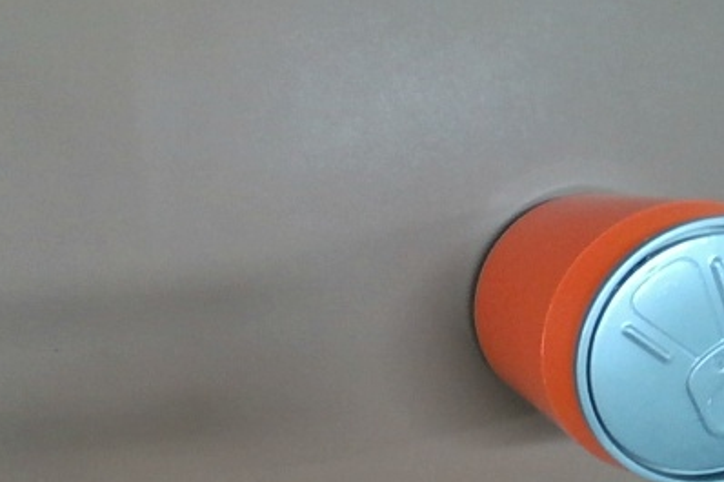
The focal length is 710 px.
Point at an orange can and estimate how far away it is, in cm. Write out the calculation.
Position in the image: (677, 331)
Edge pixels: (609, 461), (716, 202)
Apparent size = √((716 - 609)² + (461 - 202)²) = 280 px
Real size ≈ 16.3 cm
Distance from the camera = focal length × real size / apparent size = 710 × 16.3 / 280 = 41.3 cm
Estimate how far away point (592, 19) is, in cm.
55.8
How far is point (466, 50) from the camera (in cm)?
56.1
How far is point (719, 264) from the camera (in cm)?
39.7
